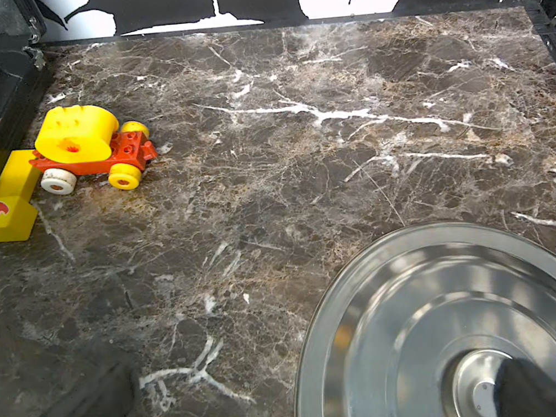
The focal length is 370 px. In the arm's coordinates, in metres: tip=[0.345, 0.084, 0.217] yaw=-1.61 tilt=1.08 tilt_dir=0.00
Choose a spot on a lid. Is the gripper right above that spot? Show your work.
Lid: at (418, 310)
Going straight down, the gripper lands at: (331, 416)
Gap right in the picture ~ 0.070 m
Gap up in the picture ~ 0.065 m
Picture right, in the arm's axes = (cos(yaw), sin(yaw)) = (cos(-1.61), sin(-1.61)) = (-0.039, -0.999)
Picture up, in the arm's axes = (-sin(yaw), cos(yaw)) = (0.999, -0.039)
Move = gap right * picture right + gap up * picture up = 0.070 * (-0.039, -0.999) + 0.065 * (0.999, -0.039) = (0.062, -0.072) m
Target = tip + move = (0.345, 0.084) + (0.062, -0.072) = (0.407, 0.012) m
Length of the move = sqrt(0.062**2 + (-0.072)**2) = 0.095 m
Lined up (within 0.02 m)? 0.095 >= 0.02, so no
